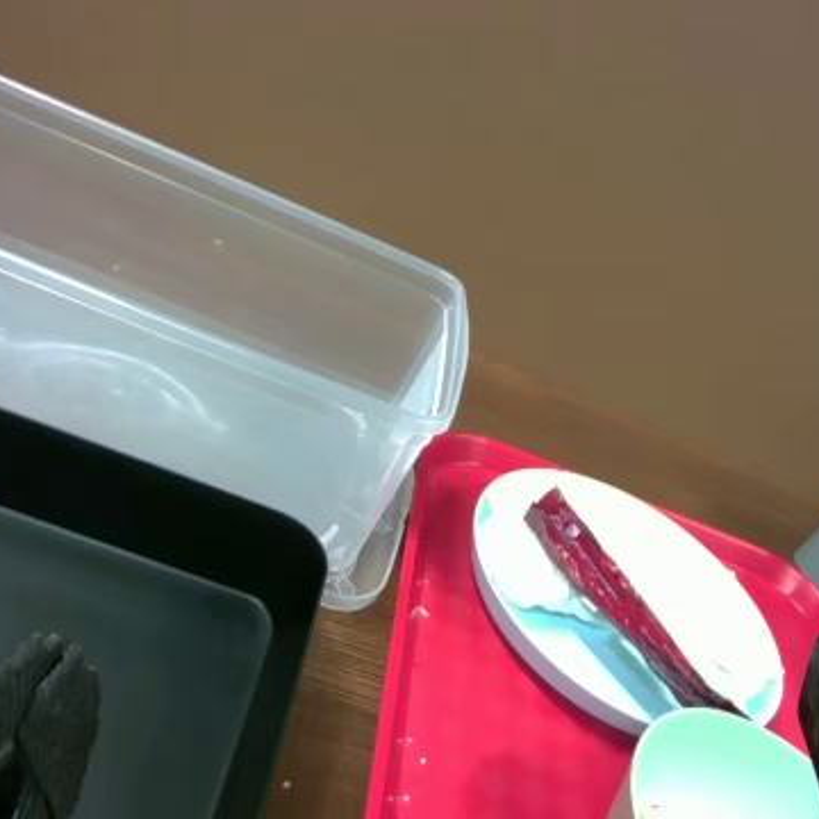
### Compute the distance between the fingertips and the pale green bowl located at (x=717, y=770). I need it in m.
0.265

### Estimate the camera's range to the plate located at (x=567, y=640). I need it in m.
0.352

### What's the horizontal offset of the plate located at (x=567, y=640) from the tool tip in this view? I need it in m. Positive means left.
-0.056

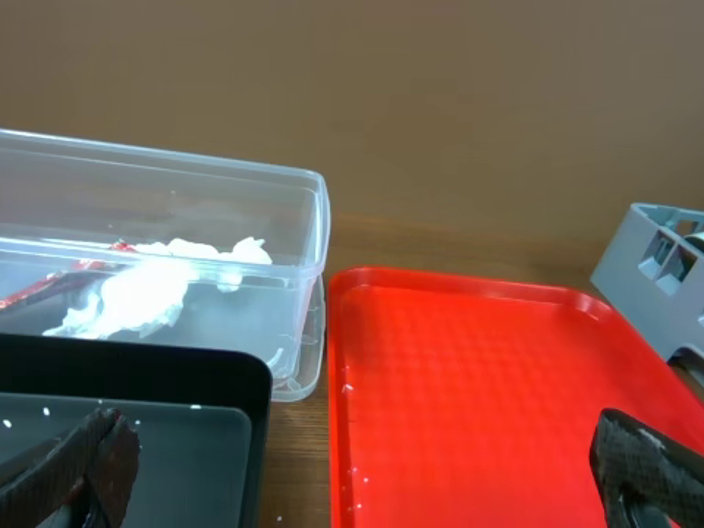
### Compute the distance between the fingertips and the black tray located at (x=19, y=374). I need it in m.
0.286

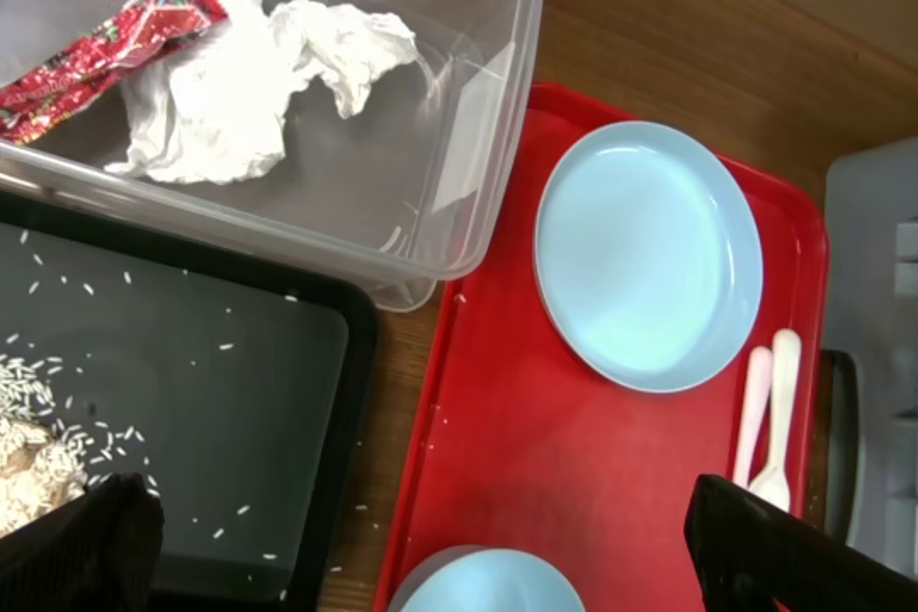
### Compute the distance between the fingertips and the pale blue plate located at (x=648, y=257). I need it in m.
0.343

